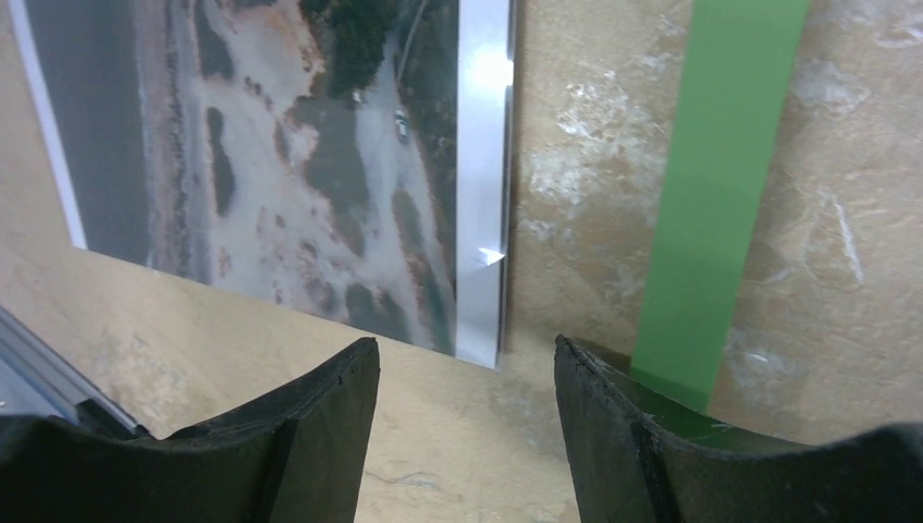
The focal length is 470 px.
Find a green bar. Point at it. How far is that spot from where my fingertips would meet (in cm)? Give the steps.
Where the fingertips would meet: at (464, 351), depth ≈ 14.8 cm
Green bar: at (745, 35), depth ≈ 9.7 cm
Ahead = object depth − fingertip depth = 9.7 − 14.8 = -5.1 cm
Right of the fingertips ≈ 5.9 cm
Down from the fingertips ≈ -7.4 cm
Distance = √(ahead² + right² + down²) = √((-5.1)² + 5.9² + (-7.4)²) = 10.8 cm
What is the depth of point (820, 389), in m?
0.124
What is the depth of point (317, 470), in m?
0.089
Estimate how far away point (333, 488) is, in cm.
9.8
